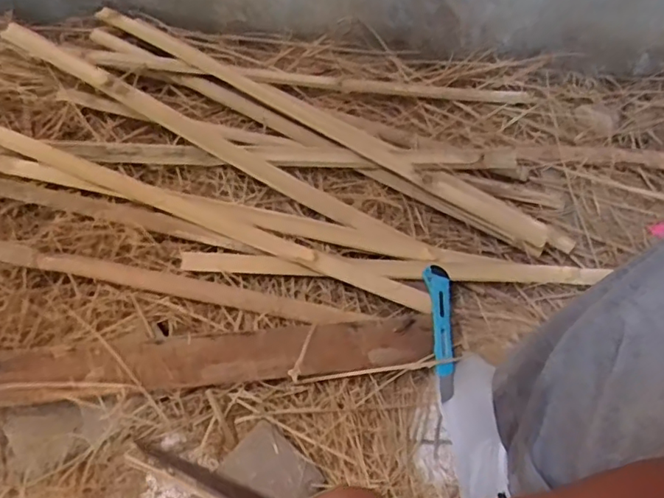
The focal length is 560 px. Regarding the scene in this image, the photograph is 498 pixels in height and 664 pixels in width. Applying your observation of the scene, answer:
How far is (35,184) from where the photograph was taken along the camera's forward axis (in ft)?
2.695

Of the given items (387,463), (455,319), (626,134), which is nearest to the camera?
(387,463)

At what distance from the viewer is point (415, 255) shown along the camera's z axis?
2.583ft

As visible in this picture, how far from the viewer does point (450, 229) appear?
83.6 cm

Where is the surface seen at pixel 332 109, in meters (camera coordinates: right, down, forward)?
(0.000, -0.226, 0.913)

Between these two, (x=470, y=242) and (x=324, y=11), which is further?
(x=324, y=11)

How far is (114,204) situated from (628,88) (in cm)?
83.4

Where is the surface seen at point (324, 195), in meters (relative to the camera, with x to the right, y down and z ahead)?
(-0.011, -0.078, 0.824)

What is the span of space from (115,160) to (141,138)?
0.063m

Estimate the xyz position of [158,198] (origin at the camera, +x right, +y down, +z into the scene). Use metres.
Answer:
(-0.248, -0.072, 0.813)

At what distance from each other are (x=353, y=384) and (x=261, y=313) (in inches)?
5.99

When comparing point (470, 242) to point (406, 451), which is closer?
point (406, 451)

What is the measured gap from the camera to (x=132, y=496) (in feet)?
2.290

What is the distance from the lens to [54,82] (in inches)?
35.66

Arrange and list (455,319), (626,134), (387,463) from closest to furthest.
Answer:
(387,463) < (455,319) < (626,134)

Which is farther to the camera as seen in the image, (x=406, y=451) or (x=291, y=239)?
(x=291, y=239)

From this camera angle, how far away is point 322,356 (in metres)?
0.694

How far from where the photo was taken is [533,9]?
0.880 meters

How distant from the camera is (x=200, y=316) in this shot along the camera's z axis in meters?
0.756

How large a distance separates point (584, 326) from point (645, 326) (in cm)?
7.7

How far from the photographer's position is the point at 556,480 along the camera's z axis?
1.736 ft

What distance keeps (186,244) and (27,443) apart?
30.4 cm

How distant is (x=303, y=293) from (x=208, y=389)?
0.180 m
